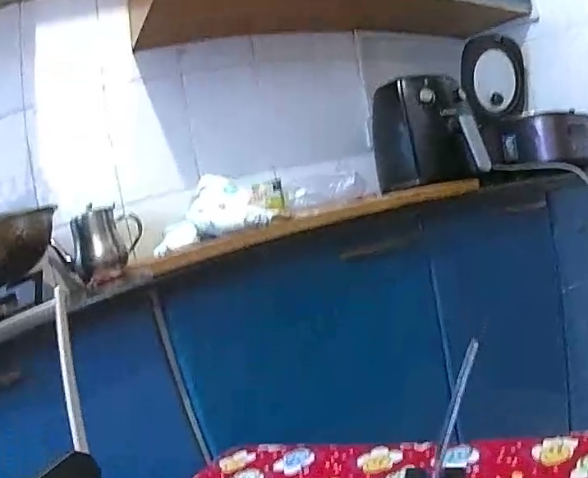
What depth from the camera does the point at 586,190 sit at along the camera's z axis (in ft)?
3.585

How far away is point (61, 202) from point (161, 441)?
66.1 centimetres

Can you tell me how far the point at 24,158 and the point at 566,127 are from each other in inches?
51.85

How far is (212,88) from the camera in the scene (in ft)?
4.086

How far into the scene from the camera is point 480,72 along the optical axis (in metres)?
1.361

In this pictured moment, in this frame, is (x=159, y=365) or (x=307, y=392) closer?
(x=159, y=365)

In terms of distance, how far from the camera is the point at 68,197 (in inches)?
42.60

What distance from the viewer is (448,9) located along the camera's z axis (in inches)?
50.86

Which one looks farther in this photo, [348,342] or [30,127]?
[30,127]

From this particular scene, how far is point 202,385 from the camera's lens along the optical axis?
2.236 feet

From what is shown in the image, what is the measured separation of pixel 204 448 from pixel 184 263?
10.31 inches

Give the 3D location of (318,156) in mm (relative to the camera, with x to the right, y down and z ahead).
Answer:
(58, -224, 1364)

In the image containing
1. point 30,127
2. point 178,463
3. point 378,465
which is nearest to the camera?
point 378,465

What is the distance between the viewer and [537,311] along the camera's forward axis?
1004 mm

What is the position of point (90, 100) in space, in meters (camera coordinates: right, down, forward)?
(-0.497, -0.346, 1.114)

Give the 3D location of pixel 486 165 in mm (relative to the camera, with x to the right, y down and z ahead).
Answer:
(414, -175, 1055)

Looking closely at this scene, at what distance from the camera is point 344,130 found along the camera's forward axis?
1397 millimetres

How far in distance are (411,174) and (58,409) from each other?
87.2 centimetres

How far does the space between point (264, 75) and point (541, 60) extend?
83.1 centimetres

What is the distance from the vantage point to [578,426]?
107.9 cm

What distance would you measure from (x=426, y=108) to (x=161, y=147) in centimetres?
62.4

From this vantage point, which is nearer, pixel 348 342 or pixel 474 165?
pixel 348 342

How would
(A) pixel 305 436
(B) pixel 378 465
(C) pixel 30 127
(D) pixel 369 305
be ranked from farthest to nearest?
(C) pixel 30 127 > (D) pixel 369 305 > (A) pixel 305 436 > (B) pixel 378 465
